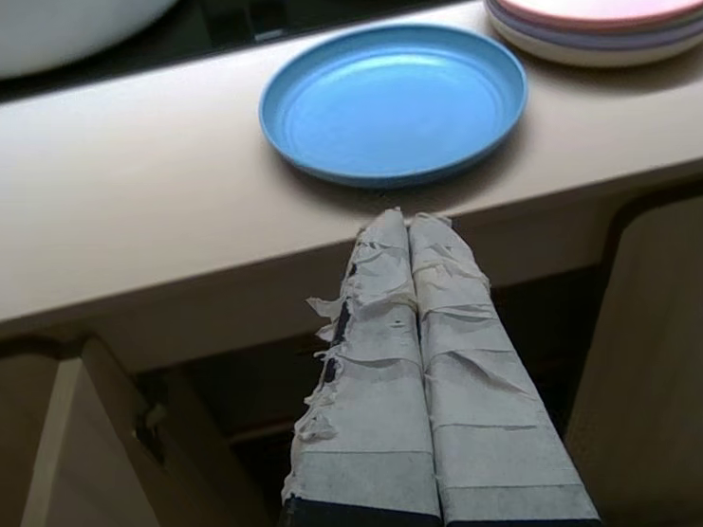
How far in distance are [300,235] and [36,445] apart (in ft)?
0.971

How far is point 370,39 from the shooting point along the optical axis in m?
0.523

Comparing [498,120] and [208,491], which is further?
[208,491]

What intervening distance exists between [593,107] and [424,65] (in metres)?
0.139

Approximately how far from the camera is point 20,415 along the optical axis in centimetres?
46.2

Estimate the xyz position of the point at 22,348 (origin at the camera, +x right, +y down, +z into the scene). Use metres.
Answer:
(-0.222, 0.057, 0.412)

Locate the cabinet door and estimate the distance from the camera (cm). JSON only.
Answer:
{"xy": [70, 483], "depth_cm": 37.0}

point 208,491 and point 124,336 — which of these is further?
point 208,491

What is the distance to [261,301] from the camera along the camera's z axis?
1.412ft

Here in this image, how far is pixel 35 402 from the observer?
0.452 metres

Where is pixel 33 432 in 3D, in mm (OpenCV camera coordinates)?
(-251, 134, 481)

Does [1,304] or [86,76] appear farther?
[86,76]

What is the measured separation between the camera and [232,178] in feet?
1.484

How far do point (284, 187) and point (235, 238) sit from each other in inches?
2.17

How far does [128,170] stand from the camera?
476 mm

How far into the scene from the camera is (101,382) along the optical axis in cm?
42.5

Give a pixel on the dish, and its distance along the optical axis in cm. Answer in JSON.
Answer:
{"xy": [393, 102], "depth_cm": 48.5}

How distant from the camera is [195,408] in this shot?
25.34 inches

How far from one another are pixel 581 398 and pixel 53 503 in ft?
1.636
